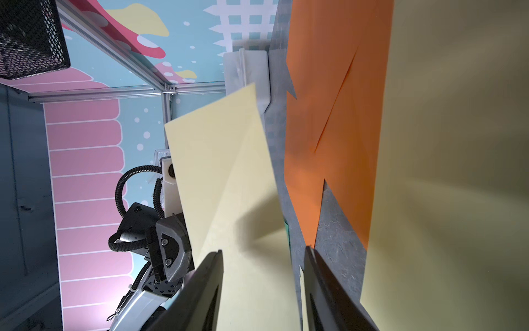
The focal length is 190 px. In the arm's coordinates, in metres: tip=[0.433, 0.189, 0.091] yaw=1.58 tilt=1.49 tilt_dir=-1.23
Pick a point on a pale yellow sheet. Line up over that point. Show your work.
Pale yellow sheet: pixel (447, 276)
Spot straight below the gripper: (406, 253)
Gap right in the picture ≈ 0.014 m
Gap up in the picture ≈ 0.015 m, ignoring height (the point only appears below the landing spot because of the viewpoint)
Picture right, in the arm's axes = (cos(yaw), sin(yaw)) = (cos(1.58), sin(1.58)) = (-0.009, 1.000)
Picture up, in the arm's axes = (-sin(yaw), cos(yaw)) = (-1.000, -0.009)
Move = gap right * picture right + gap up * picture up = 0.014 * (-0.009, 1.000) + 0.015 * (-1.000, -0.009) = (-0.015, 0.014) m
New position = tip + move = (0.433, 0.189) + (-0.015, 0.014) = (0.418, 0.203) m
Distance to move = sqrt((-0.015)^2 + 0.014^2) = 0.021 m
Already lined up (within 0.02 m)? 0.021 >= 0.02, so no
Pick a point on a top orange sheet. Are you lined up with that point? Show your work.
Top orange sheet: pixel (340, 31)
Spot straight below the gripper: (406, 253)
Gap right in the picture ≈ -0.132 m
Gap up in the picture ≈ 0.066 m
Picture right, in the arm's axes = (cos(yaw), sin(yaw)) = (cos(1.58), sin(1.58)) = (-0.009, 1.000)
Picture up, in the arm's axes = (-sin(yaw), cos(yaw)) = (-1.000, -0.009)
Move = gap right * picture right + gap up * picture up = -0.132 * (-0.009, 1.000) + 0.066 * (-1.000, -0.009) = (-0.065, -0.133) m
New position = tip + move = (0.433, 0.189) + (-0.065, -0.133) = (0.368, 0.056) m
Distance to move = sqrt((-0.065)^2 + (-0.133)^2) = 0.148 m
Lined up (within 0.02 m)? 0.148 >= 0.02, so no
